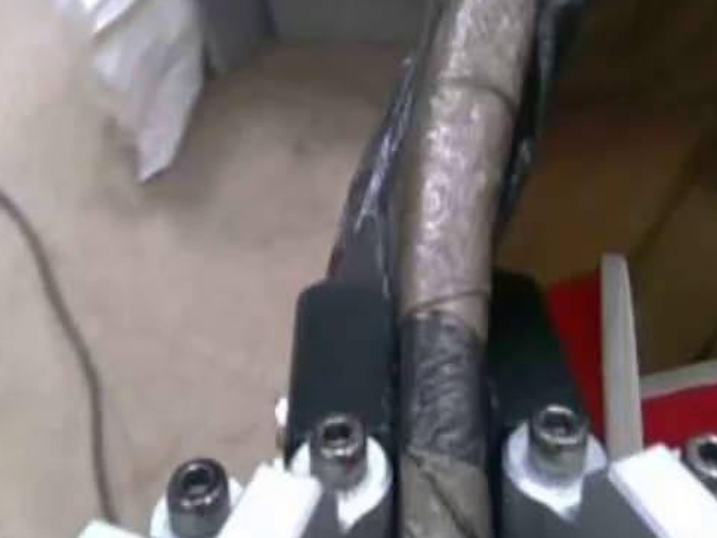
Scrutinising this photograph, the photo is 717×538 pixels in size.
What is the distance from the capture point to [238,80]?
34.99 inches

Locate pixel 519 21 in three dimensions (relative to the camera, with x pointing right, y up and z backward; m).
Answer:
(0.027, 0.031, -0.119)

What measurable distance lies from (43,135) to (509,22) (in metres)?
0.855

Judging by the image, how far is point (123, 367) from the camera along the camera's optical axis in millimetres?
689

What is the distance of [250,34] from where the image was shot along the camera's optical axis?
829 mm

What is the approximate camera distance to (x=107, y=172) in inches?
32.32

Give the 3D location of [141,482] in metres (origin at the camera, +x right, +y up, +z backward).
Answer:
(-0.186, -0.137, -0.615)

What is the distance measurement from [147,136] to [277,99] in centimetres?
18.0

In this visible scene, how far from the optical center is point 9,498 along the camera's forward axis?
0.607 meters

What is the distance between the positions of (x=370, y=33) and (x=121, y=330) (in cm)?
37.9

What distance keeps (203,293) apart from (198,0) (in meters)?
0.228

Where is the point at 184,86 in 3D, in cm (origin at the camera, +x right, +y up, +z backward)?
(-18.9, 14.9, -77.4)

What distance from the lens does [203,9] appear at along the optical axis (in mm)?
747

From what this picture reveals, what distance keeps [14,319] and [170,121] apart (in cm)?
22.1

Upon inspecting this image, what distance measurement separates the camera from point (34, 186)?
81.8 cm

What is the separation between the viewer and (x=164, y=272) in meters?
0.747

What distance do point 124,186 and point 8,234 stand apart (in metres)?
0.130

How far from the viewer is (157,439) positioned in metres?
0.648

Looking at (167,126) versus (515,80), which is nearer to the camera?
(515,80)
